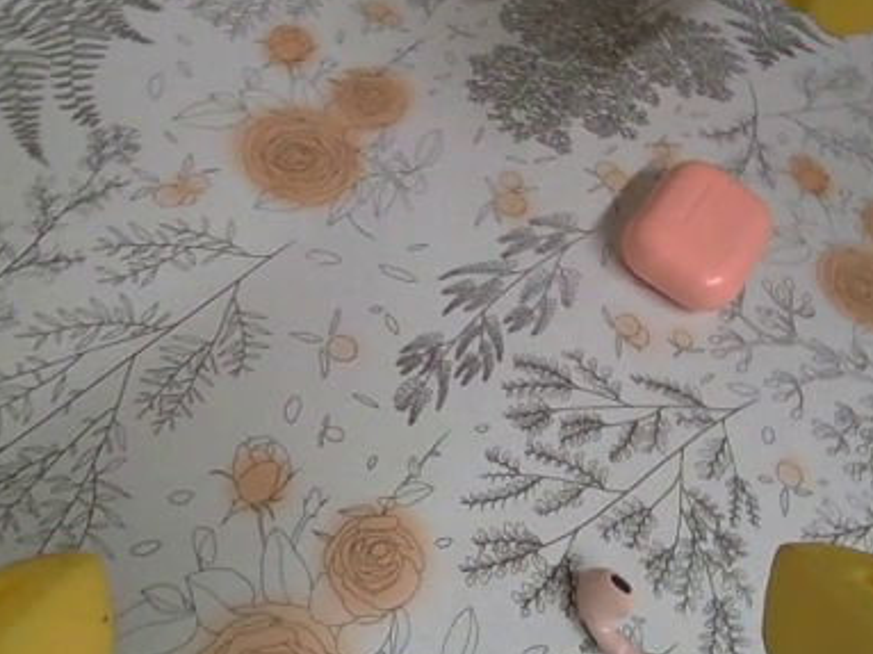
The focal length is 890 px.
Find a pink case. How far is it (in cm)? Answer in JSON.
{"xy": [696, 240], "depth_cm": 30.5}
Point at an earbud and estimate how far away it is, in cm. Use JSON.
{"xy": [605, 593], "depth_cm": 23.4}
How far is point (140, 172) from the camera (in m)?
0.293
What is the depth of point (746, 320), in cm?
31.8
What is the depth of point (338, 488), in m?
0.247
